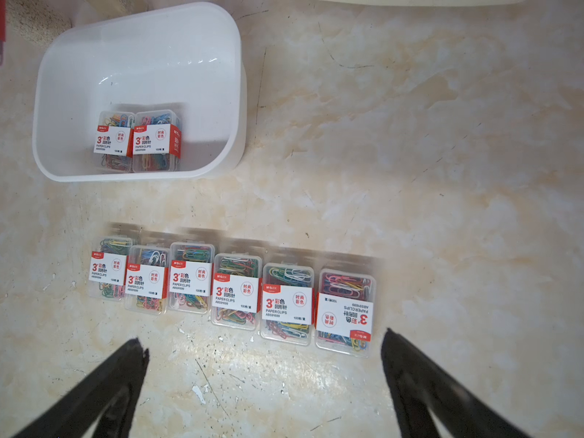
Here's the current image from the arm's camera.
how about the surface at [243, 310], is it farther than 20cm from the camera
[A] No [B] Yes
[B] Yes

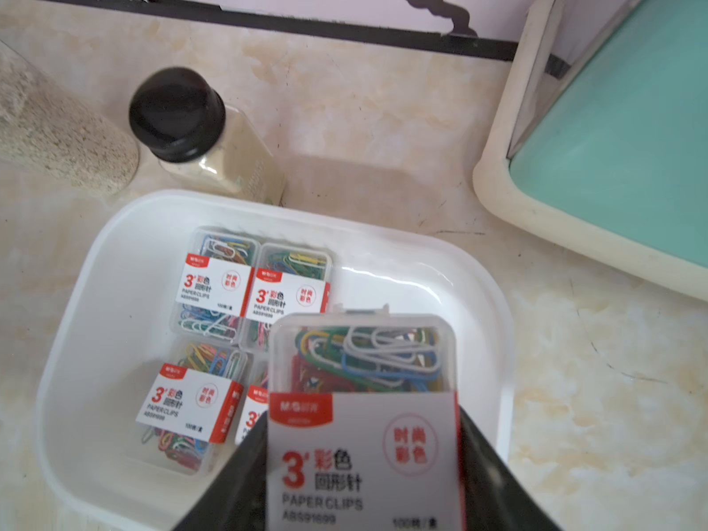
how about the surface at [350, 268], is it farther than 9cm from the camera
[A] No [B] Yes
[B] Yes

